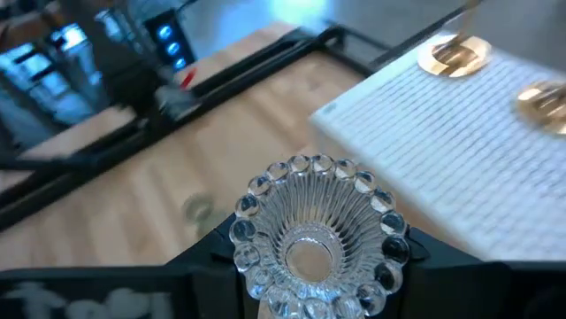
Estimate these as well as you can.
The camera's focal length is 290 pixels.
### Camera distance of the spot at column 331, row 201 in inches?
about 3.0 inches

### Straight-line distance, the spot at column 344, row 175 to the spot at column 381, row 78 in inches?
about 11.8 inches

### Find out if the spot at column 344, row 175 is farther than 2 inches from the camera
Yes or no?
yes

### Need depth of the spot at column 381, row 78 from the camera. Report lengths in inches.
about 13.3 inches

